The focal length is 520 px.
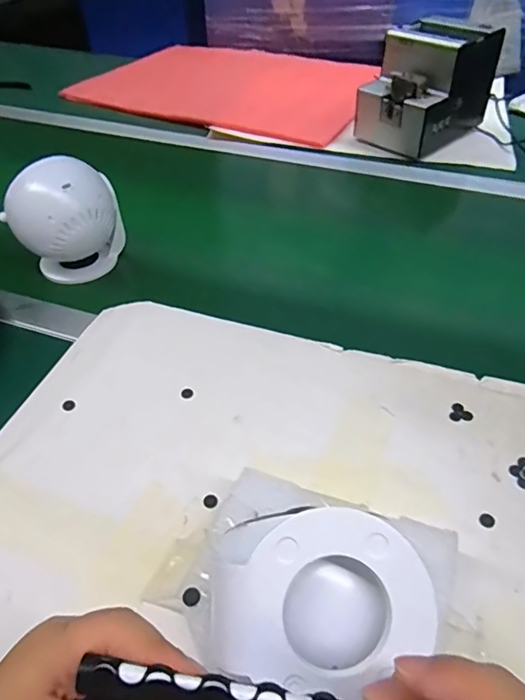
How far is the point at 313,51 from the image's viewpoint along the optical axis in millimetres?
1131

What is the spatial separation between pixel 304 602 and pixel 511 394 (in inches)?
11.62

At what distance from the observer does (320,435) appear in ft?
1.403

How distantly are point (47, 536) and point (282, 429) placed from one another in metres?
0.193

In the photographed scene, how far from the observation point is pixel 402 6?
102.3 centimetres

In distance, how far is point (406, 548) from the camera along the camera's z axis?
0.754ft

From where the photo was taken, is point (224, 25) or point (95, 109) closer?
point (95, 109)

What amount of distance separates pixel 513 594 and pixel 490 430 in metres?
0.130

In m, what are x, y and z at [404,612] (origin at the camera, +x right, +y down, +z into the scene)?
(0.061, 0.112, 0.221)

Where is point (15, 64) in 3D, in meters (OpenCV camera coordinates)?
(-0.605, -0.699, 1.266)

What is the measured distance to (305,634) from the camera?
0.228m

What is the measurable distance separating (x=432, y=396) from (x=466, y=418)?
0.109 ft

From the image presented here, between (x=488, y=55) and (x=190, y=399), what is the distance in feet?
2.268

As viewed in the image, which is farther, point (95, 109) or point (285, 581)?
point (95, 109)

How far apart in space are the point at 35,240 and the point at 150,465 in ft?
0.916

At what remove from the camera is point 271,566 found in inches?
8.85

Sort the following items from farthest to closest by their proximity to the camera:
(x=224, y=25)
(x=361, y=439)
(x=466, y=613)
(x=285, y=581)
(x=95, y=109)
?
(x=224, y=25) → (x=95, y=109) → (x=361, y=439) → (x=466, y=613) → (x=285, y=581)

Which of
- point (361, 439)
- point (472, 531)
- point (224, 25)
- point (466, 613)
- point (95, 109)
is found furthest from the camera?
point (224, 25)

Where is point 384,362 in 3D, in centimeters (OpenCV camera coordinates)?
(11.2, 1.2, 47.5)

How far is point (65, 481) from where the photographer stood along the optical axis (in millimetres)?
403

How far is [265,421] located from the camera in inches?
17.22

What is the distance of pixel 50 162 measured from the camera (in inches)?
20.24
